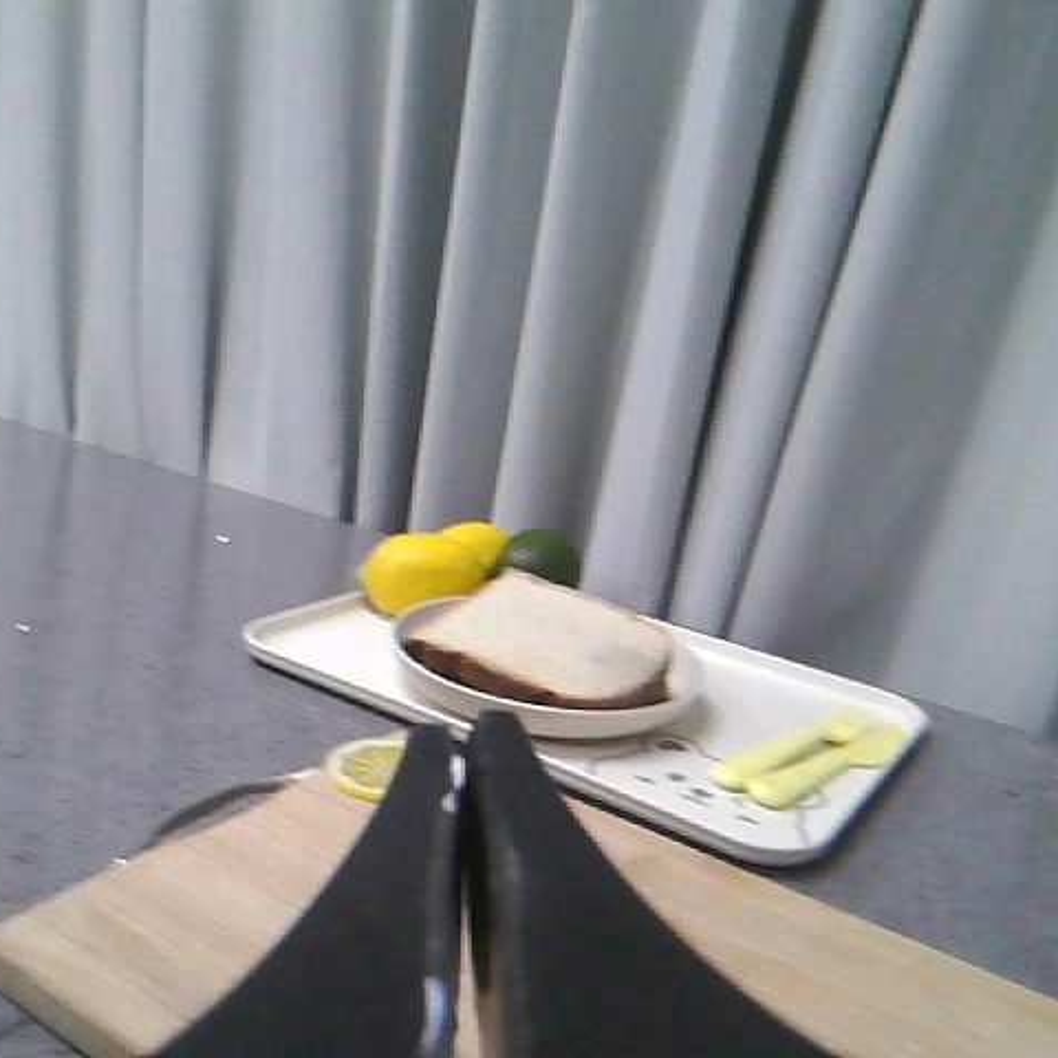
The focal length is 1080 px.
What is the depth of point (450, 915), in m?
0.08
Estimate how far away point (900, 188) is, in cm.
72.1
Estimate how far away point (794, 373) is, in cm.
78.5
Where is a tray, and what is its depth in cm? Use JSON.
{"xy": [649, 776], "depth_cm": 57.6}
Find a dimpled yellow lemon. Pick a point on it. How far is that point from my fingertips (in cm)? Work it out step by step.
Where the fingertips would meet: at (481, 801), depth ≈ 11.7 cm
Dimpled yellow lemon: at (413, 567), depth ≈ 75.3 cm
Ahead = object depth - fingertip depth = 75.3 - 11.7 = 63.6 cm
Right of the fingertips ≈ -3.1 cm
Down from the fingertips ≈ 1.2 cm
Distance = √(ahead² + right² + down²) = √(63.6² + (-3.1)² + 1.2²) = 63.7 cm
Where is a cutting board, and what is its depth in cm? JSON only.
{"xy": [131, 953], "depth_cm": 37.1}
